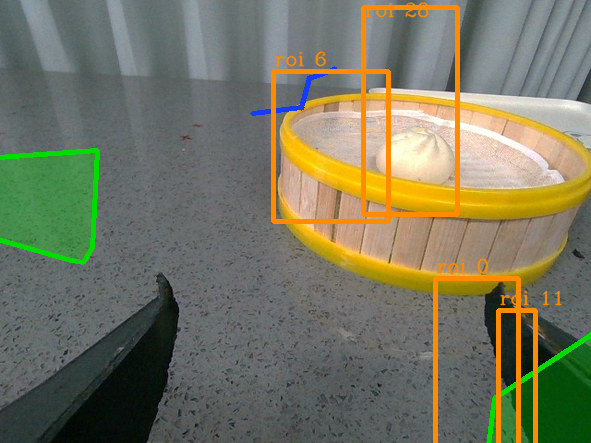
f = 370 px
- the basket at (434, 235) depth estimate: 199 millimeters.
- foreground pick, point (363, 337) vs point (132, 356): Point (132, 356).
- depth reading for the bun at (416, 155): 263 millimeters.
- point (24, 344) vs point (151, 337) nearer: Point (151, 337).
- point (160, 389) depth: 89 millimeters.
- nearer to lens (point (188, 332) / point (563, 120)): Point (188, 332).
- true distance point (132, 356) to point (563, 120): 737 millimeters.
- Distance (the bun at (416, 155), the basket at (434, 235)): 86 millimeters.
